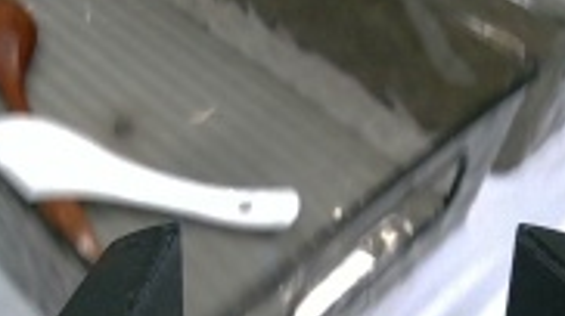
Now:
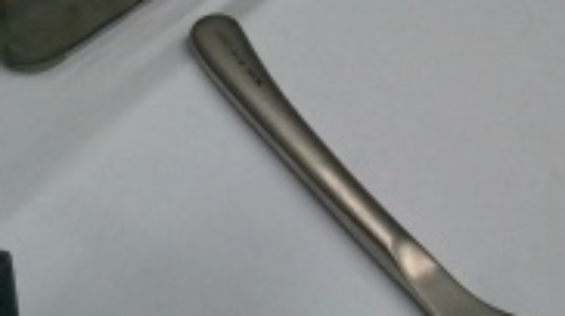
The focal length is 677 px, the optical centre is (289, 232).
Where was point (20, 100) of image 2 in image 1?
out of view
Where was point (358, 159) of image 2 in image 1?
out of view
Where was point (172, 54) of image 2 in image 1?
out of view
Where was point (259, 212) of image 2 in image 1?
out of view
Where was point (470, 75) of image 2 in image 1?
out of view
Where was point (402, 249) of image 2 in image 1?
out of view
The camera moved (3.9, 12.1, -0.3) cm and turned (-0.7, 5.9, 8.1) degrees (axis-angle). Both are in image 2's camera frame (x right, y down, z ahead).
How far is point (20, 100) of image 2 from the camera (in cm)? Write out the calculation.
Match in image 1: out of view, so can't triangulate
Estimated depth: about 19.7 cm
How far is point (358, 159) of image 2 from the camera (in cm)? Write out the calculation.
Match in image 1: out of view, so can't triangulate
Estimated depth: about 19.6 cm
